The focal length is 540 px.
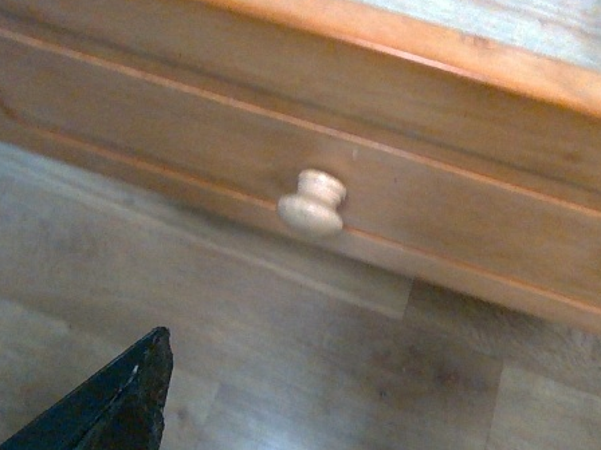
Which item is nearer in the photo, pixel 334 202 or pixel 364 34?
pixel 364 34

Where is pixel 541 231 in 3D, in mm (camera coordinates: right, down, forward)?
(78, 2, 167)

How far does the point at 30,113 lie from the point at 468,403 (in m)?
0.42

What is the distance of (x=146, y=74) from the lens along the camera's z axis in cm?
17.0

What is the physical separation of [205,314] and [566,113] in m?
0.44

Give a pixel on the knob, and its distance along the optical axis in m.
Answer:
(310, 200), 0.189 m

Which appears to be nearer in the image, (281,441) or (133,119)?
(133,119)

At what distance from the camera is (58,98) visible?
0.21 m

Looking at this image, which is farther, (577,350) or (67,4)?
(577,350)

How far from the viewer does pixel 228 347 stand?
1.646ft

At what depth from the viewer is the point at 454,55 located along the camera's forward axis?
4.82 inches

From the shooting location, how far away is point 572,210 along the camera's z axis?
0.15 m

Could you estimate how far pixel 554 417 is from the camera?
0.47 metres

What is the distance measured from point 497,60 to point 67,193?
0.53 meters

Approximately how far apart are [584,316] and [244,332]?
13.62 inches

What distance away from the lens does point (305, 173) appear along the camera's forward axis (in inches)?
7.36

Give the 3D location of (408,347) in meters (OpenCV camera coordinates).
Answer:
(0.103, 0.116, 0.501)

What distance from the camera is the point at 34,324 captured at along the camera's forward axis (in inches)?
20.00
